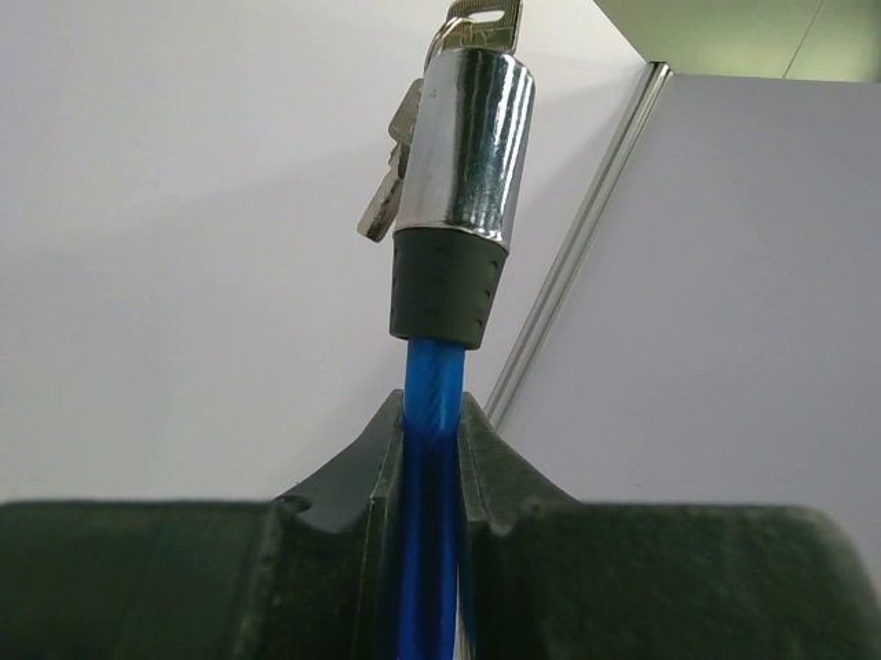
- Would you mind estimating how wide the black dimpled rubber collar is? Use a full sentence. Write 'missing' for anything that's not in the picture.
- Measured across, the black dimpled rubber collar comes to 0.021 m.
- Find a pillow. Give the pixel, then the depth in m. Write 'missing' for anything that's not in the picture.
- missing
